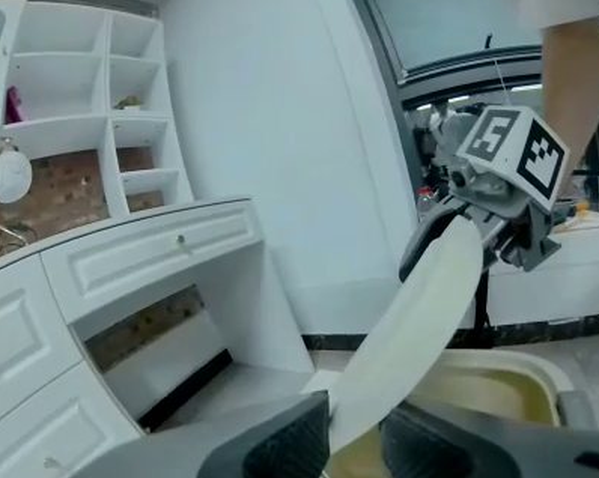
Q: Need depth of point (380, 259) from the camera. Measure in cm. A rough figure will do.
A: Somewhere near 78 cm.
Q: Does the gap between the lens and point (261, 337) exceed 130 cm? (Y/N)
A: N
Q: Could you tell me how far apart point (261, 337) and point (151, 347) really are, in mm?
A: ~532 mm
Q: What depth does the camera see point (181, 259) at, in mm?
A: The depth is 575 mm.
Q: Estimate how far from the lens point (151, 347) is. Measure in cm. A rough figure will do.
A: 94 cm, roughly.
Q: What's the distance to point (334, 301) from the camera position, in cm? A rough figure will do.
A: That's 93 cm.
